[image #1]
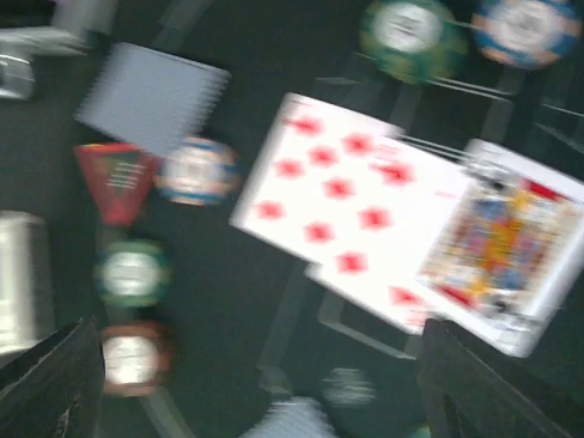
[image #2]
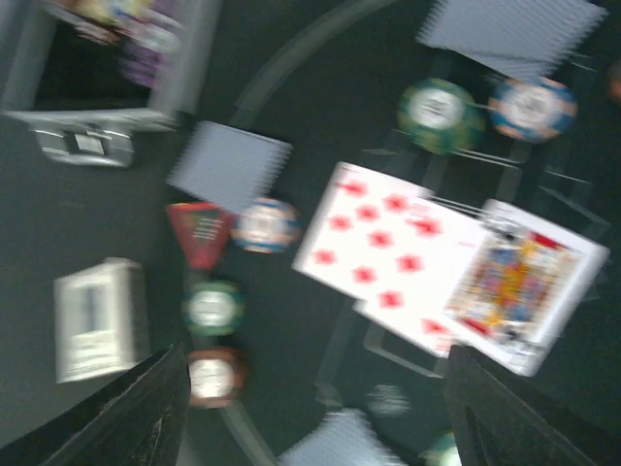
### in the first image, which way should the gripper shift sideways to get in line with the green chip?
right

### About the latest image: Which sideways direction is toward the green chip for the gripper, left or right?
right

